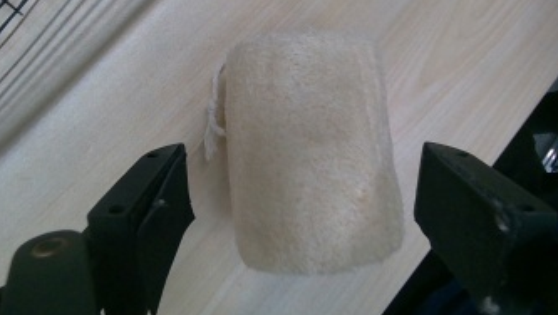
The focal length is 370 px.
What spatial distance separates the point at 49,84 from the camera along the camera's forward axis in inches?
5.32

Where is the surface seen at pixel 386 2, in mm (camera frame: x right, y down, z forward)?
(54, -79, 182)

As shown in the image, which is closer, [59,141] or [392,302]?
[59,141]

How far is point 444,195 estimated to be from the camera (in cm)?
8.9

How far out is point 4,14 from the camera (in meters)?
0.127

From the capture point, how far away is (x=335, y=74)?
4.50 inches

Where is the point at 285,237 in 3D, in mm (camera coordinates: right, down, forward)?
(2, 25, 117)

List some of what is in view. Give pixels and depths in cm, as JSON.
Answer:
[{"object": "loofah", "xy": [310, 166], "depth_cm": 11.4}]

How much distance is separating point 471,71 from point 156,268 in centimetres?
20.4

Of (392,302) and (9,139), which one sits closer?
(9,139)

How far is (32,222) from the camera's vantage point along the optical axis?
13.9 centimetres

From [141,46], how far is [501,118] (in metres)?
0.203

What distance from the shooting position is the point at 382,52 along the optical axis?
0.608 feet

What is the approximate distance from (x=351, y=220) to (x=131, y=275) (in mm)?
71

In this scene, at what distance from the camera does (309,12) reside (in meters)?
0.169

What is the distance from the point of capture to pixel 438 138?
204mm

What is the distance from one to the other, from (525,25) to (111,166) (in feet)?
0.791

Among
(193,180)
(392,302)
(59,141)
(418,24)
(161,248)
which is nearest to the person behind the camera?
(161,248)
